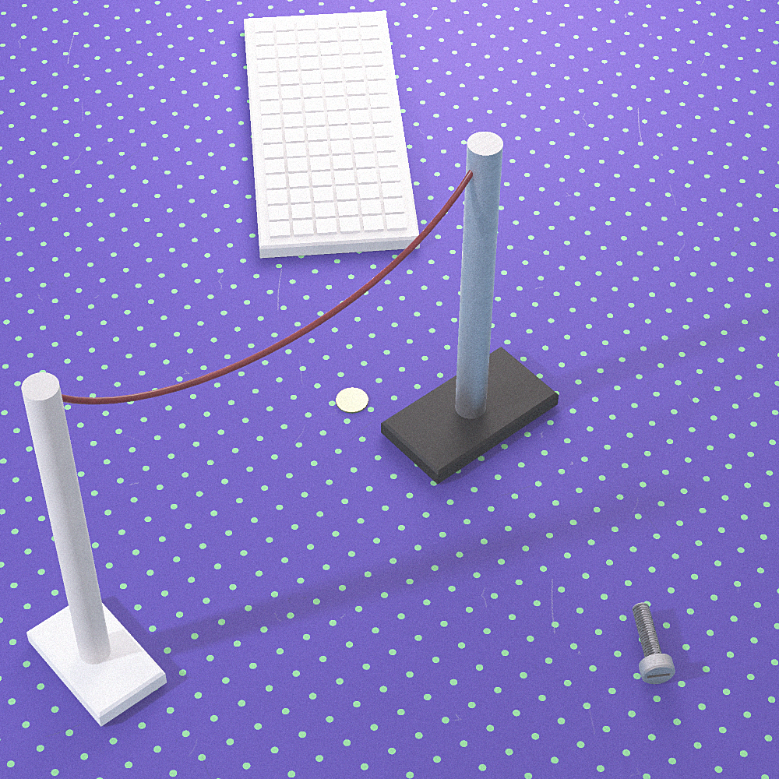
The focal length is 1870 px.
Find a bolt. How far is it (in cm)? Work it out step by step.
Location: (653, 658)
Edge pixels: (640, 603), (660, 682)
Span in pixels = √((660 − 640)² + (682 − 603)²) = 81 px
Actual span ≈ 5.7 cm
Distance from the camera = focal length × actual span / span in pixels = 1870 × 5.7 / 81 = 131.6 cm
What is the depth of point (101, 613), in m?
1.208
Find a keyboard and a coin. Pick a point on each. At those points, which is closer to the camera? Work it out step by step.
Keyboard: pixel (327, 135), depth ≈ 159.3 cm
Coin: pixel (351, 400), depth ≈ 141.1 cm
Comparison: 141.1 < 159.3
Closer to the camera: coin
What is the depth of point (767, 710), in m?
1.235
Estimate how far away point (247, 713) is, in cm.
123.2
